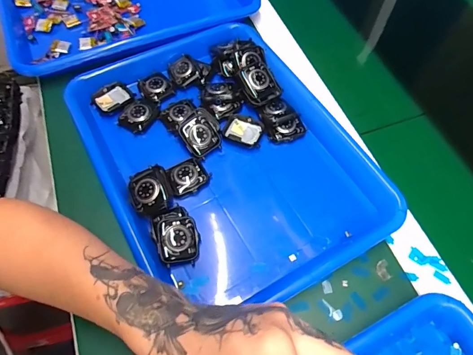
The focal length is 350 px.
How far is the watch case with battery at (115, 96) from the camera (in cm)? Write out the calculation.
Opposite edges: (96, 108), (127, 87)
True span: about 4.6 cm
Apparent span = sqrt((127 - 96)^2 + (108 - 87)^2) = 37 px
Depth = focal length * true span / apparent span = 350 * 4.6 / 37 = 43.5 cm
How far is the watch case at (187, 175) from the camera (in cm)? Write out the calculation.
Opposite edges: (172, 193), (209, 176)
True span: about 4.3 cm
Apparent span = sqrt((209 - 172)^2 + (193 - 176)^2) = 41 px
Depth = focal length * true span / apparent span = 350 * 4.3 / 41 = 36.7 cm
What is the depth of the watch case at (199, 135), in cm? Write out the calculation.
Opposite edges: (188, 116), (211, 151)
True span: about 4.6 cm
Apparent span = sqrt((211 - 188)^2 + (151 - 116)^2) = 42 px
Depth = focal length * true span / apparent span = 350 * 4.6 / 42 = 38.3 cm
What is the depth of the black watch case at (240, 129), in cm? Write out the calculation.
Opposite edges: (226, 123), (261, 136)
True span: about 4.3 cm
Apparent span = sqrt((261 - 226)^2 + (136 - 123)^2) = 37 px
Depth = focal length * true span / apparent span = 350 * 4.3 / 37 = 40.7 cm
